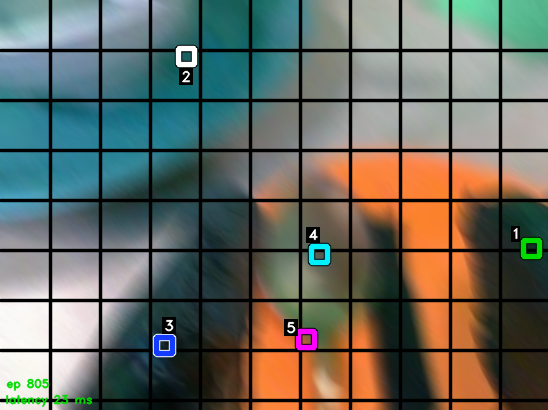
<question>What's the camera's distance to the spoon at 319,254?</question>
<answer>0.198 m</answer>
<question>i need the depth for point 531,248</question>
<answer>0.074 m</answer>
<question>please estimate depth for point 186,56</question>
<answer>0.296 m</answer>
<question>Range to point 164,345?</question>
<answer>0.066 m</answer>
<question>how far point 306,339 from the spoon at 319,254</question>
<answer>0.031 m</answer>
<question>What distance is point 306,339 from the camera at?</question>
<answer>0.195 m</answer>
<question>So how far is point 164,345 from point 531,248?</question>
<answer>0.052 m</answer>
